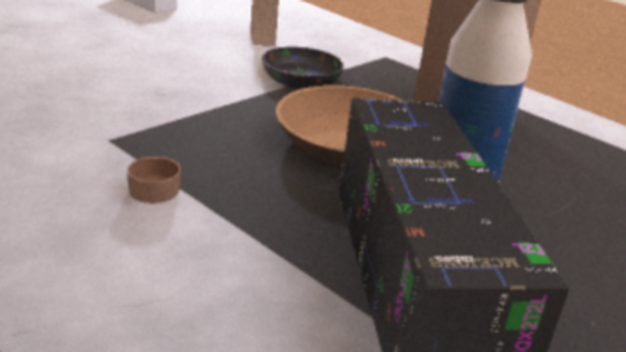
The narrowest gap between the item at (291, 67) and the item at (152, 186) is 7 inches.
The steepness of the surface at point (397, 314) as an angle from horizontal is 90°.
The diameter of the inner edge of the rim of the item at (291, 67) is 3 inches.
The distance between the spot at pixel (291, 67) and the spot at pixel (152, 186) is 10 inches.
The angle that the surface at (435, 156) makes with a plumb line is 90°.
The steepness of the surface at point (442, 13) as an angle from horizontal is 90°.
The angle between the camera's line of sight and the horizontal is 30°.
